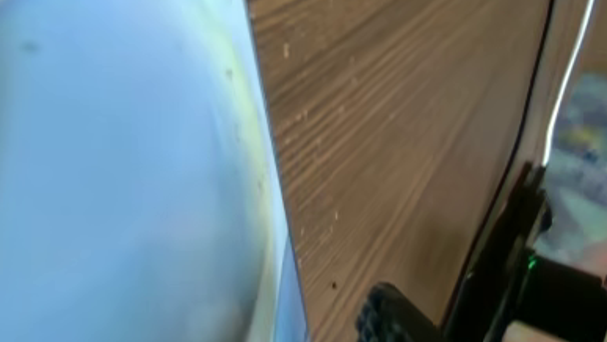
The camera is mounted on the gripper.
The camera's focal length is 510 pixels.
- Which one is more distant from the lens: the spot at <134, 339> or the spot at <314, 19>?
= spot at <314, 19>
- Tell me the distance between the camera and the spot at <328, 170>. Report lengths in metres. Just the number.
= 0.154
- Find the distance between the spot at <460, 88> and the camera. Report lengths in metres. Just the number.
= 0.254
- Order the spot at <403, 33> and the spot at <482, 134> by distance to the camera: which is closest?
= spot at <403, 33>
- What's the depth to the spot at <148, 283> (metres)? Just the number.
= 0.094
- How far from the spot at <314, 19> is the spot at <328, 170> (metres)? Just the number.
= 0.049
